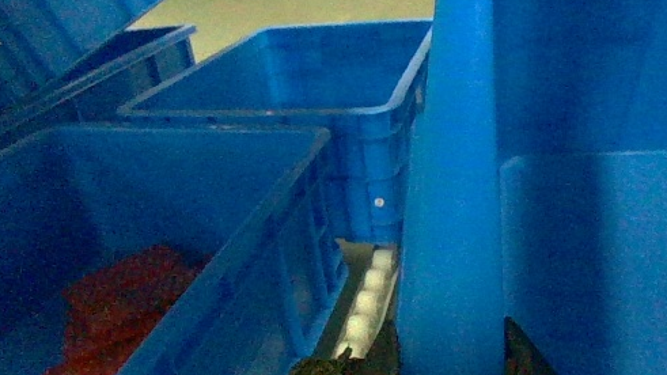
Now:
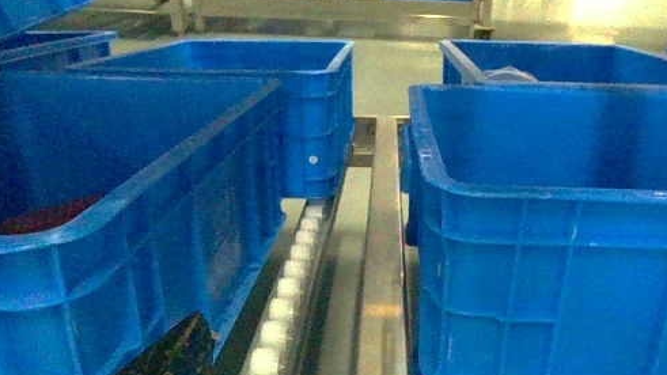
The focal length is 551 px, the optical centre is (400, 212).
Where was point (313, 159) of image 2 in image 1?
[379, 202]
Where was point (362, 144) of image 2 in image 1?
hidden
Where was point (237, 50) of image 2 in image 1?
[316, 39]
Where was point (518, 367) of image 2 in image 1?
out of view
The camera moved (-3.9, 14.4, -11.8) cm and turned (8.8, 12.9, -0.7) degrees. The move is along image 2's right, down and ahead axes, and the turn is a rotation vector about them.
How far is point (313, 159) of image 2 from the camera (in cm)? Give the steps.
Same point in image 1: (379, 202)
Lens distortion: small
With the camera's turn undone = (379, 202) rotated by (-8.8, -12.9, 0.7) degrees = (250, 288)
Parallax in y = 288 − 159 = 129 px
Pixels from centre = 288 − 212 = 76 px
Depth = (focal length × move down − pixels from centre × move ahead) / parallax = (551 × 14.4 − 76 × (-11.8)) / 129 = (7934.4 − (-896.8)) / 129 = 8831.2 / 129 = 68.5 cm
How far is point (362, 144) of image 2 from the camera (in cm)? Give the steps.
Same point in image 1: hidden, so can't triangulate
Depth ≈ 106.2 cm
